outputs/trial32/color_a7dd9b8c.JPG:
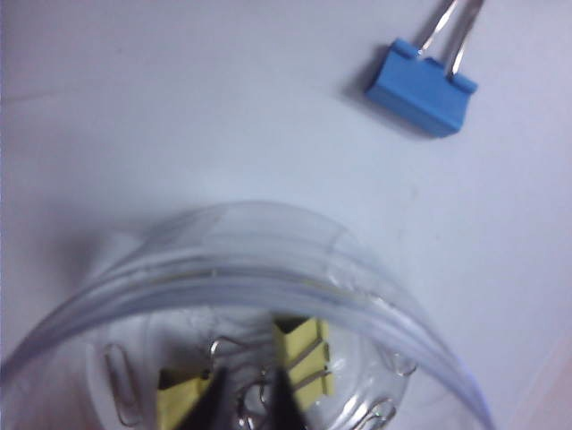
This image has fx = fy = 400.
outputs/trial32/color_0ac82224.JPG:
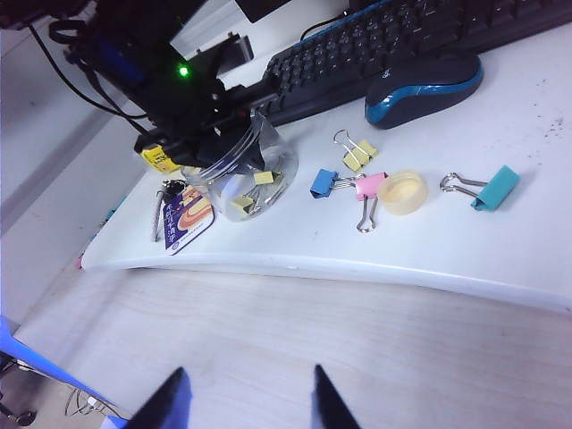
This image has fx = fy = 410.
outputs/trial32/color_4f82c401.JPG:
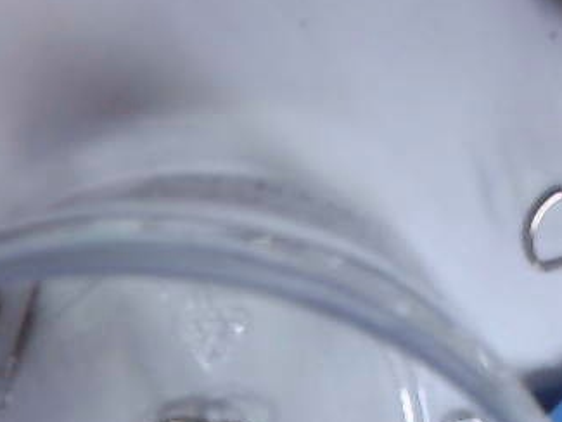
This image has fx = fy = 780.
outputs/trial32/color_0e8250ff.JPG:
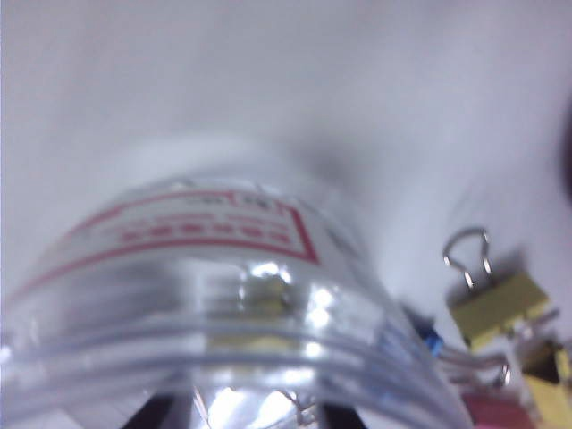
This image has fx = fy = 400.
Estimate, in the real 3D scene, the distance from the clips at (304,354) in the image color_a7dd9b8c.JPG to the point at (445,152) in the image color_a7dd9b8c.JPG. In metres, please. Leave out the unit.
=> 0.073
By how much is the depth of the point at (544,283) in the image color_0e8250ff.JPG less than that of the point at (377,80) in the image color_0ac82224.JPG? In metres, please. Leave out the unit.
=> 0.221
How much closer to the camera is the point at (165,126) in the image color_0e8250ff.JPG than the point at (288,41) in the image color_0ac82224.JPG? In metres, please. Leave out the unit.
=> 0.624
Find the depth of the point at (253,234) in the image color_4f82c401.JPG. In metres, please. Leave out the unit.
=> 0.125
